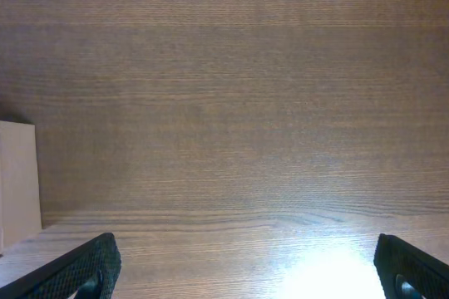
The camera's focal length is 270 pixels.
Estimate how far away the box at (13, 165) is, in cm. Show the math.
True size ≈ 13.1 cm
Endpoints: (13, 123), (13, 243)
Apparent size = 243 - 123 = 120 px
Distance = focal length × true size / apparent size = 270 × 13.1 / 120 = 29.5 cm
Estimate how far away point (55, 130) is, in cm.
33.7
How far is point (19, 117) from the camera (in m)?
0.332
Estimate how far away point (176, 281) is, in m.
0.354
